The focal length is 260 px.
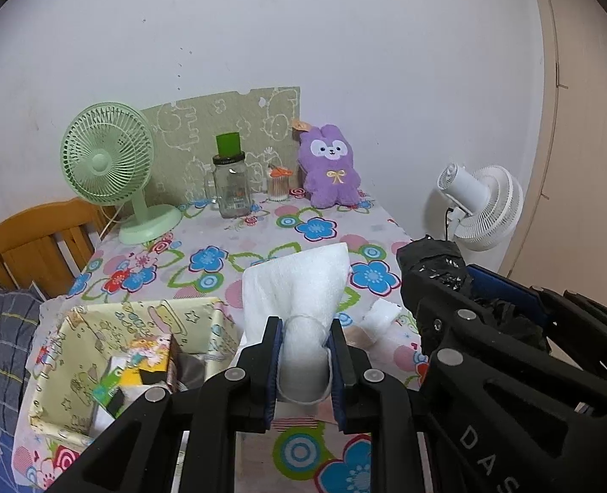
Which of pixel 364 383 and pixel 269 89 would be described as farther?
pixel 269 89

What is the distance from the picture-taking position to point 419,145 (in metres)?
0.73

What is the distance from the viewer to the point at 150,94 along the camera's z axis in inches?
19.59

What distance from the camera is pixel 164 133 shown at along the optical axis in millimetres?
566

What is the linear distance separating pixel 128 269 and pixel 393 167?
759 mm

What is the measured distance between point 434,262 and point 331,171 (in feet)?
1.63

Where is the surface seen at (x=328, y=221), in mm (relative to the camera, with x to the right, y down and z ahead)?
(52, -52, 555)

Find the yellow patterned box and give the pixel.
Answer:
(127, 343)

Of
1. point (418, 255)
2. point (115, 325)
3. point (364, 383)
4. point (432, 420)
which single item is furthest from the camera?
point (115, 325)

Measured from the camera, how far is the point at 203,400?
0.06m

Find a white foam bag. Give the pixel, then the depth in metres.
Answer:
[298, 296], 0.113 metres

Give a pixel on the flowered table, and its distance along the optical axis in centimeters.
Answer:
(255,248), 47.8 centimeters

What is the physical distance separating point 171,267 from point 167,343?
9.64 inches

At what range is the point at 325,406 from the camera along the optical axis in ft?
0.76

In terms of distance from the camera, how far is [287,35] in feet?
1.62

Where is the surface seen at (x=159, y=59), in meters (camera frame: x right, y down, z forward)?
(-0.354, -0.472, 0.452)

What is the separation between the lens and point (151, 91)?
0.49 meters

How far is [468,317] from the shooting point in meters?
0.07

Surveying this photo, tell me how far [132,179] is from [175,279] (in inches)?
8.66

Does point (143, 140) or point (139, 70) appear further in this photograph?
point (139, 70)
